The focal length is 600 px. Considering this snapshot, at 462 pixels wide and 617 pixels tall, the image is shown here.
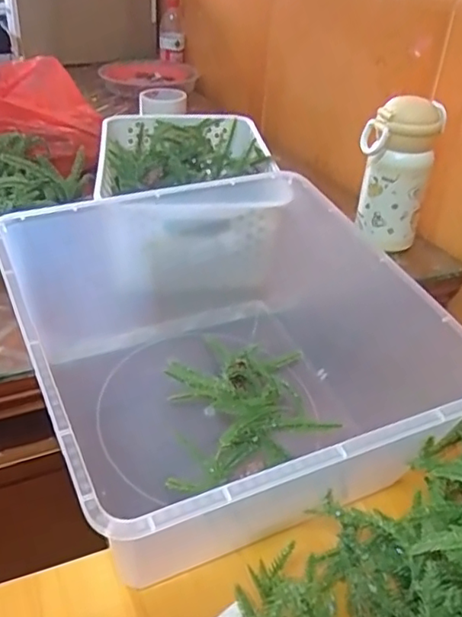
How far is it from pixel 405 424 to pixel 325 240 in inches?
10.93

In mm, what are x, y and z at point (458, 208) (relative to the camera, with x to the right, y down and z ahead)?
(296, -130, 795)

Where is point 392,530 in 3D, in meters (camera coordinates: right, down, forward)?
(0.103, 0.142, 0.391)

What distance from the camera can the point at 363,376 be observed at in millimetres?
576

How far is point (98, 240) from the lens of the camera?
553mm

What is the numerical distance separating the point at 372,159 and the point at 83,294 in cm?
38.9

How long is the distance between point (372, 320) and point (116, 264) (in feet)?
0.842

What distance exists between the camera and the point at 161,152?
0.744 meters

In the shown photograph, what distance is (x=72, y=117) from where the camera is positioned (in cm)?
103.0

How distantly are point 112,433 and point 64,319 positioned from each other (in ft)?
0.507

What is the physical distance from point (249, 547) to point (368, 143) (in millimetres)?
504

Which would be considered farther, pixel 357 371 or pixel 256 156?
pixel 256 156

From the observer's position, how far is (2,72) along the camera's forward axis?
0.989 m

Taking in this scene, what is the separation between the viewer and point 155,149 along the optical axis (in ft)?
2.440

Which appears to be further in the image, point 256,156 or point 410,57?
point 410,57

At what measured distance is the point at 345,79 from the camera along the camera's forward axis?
4.092 feet

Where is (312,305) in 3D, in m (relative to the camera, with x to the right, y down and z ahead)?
(0.086, -0.003, 0.634)

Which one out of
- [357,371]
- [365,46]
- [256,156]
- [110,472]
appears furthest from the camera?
[365,46]

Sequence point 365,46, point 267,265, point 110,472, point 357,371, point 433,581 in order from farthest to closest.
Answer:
point 365,46 > point 267,265 > point 357,371 > point 110,472 > point 433,581

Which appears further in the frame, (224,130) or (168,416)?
(224,130)

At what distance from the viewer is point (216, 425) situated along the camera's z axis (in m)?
0.540

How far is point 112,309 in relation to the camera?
63.2 cm

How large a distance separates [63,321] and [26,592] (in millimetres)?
274
